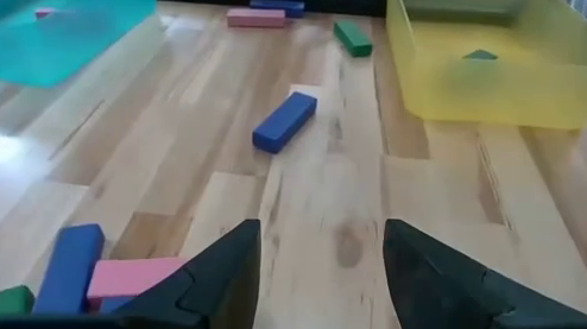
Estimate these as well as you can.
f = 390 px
would 29 inches of forward travel leave the gripper short of the green block near 358,45
Write 1 for yes and 0 for no. 0
hand lined up w/ the green block near 358,45 to within 2 inches? Write 1 for yes and 0 for no. 0
Is my end effector aligned on the blue block near 282,125 inside 0.6 inches? Write 1 for yes and 0 for no. 0
